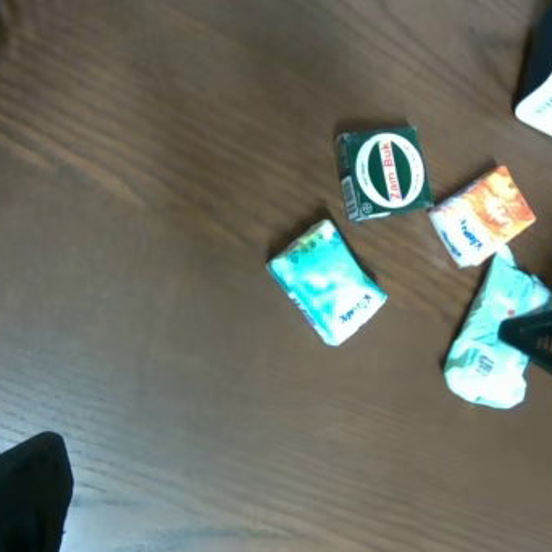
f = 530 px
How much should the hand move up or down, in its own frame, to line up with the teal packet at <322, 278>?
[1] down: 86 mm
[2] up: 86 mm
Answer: 1
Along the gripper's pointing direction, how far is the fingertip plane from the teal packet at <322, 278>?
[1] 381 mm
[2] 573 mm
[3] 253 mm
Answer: 3
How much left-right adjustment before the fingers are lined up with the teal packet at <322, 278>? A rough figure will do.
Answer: Right: 3 mm
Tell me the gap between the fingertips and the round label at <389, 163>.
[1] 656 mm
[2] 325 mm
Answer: 2
